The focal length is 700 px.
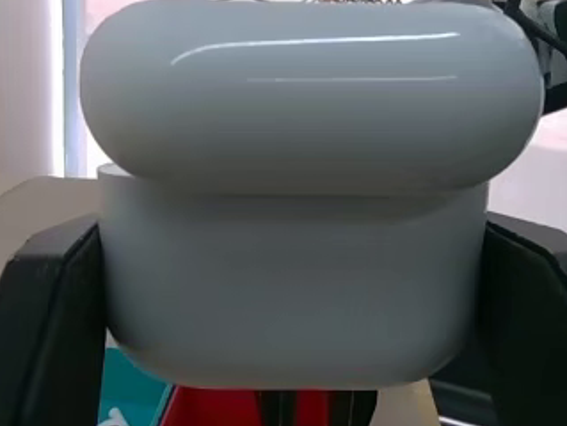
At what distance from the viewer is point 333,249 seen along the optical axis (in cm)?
8.8

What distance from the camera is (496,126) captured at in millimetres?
78

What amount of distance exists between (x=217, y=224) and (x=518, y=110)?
0.123 ft

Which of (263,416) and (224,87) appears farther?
(263,416)

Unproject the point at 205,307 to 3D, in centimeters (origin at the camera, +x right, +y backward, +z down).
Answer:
(-1.0, -9.0, 1.3)

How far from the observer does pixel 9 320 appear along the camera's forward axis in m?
0.069

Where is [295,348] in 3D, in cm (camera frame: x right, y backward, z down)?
(0.1, -9.2, 1.8)

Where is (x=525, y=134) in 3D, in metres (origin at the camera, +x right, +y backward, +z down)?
(0.027, -0.080, -0.009)

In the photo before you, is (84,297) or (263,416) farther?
(263,416)

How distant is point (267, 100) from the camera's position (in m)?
0.075

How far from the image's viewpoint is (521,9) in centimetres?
40.8

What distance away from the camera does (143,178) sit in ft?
0.272

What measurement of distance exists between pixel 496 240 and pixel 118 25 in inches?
2.19

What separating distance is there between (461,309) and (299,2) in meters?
0.045

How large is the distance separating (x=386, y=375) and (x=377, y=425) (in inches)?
10.96

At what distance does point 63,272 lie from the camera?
0.078m

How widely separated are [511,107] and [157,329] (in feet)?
0.169

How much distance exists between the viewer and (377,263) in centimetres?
8.9

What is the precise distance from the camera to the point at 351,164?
0.258 ft

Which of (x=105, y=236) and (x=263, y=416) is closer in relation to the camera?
(x=105, y=236)

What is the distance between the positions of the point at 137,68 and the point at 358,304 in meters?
0.041
